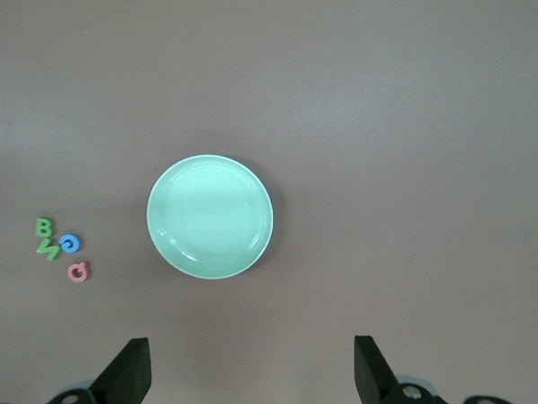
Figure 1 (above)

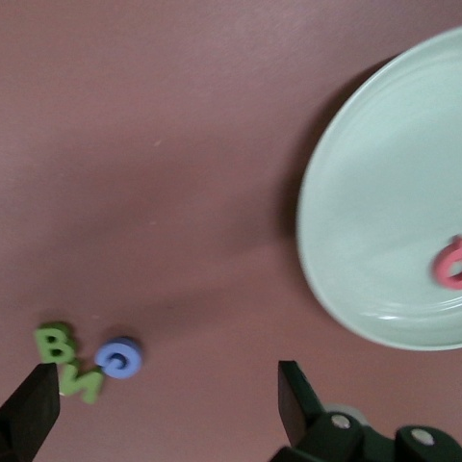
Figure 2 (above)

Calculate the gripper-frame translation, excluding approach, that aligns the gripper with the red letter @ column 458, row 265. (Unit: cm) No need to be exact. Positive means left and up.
[-19, 3]

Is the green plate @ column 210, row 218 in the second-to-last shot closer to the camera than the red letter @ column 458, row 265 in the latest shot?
Nope.

